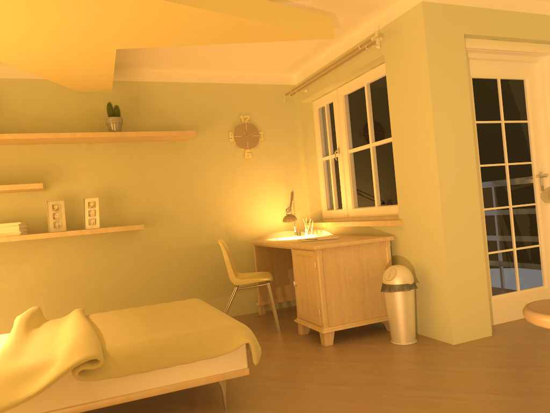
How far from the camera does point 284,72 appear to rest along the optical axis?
4.91m

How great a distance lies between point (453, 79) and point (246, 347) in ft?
7.34

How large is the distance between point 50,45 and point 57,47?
0.05 meters

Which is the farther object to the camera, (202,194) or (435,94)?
(202,194)

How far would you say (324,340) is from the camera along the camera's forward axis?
3397 mm

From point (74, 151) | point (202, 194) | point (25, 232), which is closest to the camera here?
point (25, 232)

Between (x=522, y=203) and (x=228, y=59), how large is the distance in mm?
2773

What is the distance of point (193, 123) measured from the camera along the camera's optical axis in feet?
15.1

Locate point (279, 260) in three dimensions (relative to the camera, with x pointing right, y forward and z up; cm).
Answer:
(4, 469, -53)

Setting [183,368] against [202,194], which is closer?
[183,368]

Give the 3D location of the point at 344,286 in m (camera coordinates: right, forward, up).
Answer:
(0.50, 3.48, -0.59)

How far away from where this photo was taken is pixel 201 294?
14.9 ft

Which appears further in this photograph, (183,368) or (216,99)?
(216,99)

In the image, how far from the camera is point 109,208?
14.0 feet

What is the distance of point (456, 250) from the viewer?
321cm

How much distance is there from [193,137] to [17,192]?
154 cm

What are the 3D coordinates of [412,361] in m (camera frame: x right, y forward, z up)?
(0.84, 2.91, -0.95)

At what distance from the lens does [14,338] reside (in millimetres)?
2390

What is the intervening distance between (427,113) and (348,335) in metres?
1.72

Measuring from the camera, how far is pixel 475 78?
3.61 metres

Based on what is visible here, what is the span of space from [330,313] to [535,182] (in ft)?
6.43

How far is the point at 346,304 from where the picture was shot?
349 cm

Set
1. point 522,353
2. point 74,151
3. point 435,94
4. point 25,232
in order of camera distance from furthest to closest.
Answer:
point 74,151, point 25,232, point 435,94, point 522,353
